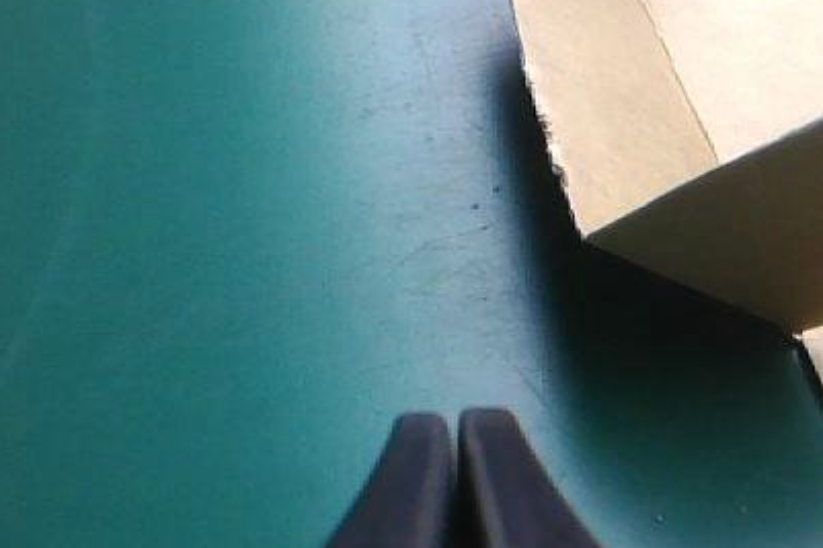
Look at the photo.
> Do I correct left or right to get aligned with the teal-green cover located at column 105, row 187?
Left, as far as I can tell.
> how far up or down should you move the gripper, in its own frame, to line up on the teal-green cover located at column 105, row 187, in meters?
Shift 0.064m down.
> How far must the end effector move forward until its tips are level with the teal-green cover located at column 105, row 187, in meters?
Around 0.293m to go.
